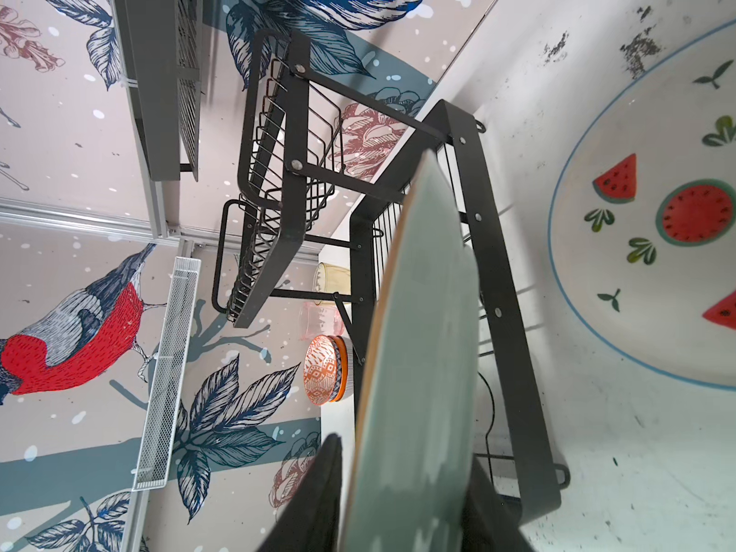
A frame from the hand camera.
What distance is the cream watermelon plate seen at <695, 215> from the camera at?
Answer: 18.1 cm
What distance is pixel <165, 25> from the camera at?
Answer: 30.7 cm
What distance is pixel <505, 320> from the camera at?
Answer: 27.4 cm
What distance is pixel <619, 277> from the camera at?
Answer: 21.6 cm
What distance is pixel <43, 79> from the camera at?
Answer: 52.7 cm
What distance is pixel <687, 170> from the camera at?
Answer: 18.8 cm
